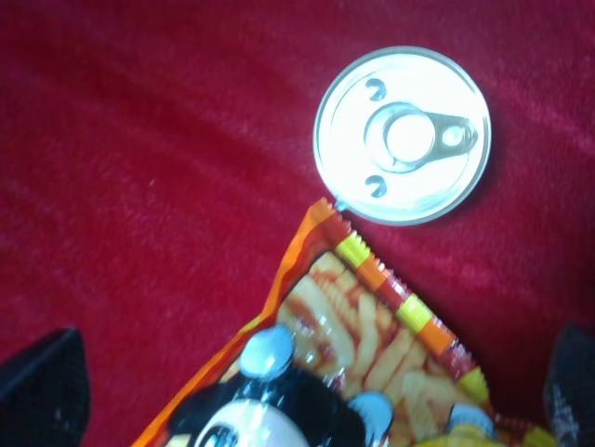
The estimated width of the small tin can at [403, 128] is 7 cm.
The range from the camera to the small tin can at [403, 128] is 21 cm.
